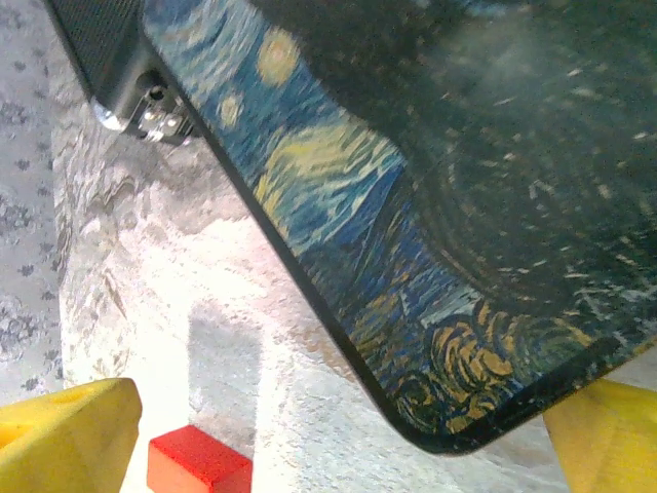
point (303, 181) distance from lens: 0.100 m
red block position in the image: (200, 462)
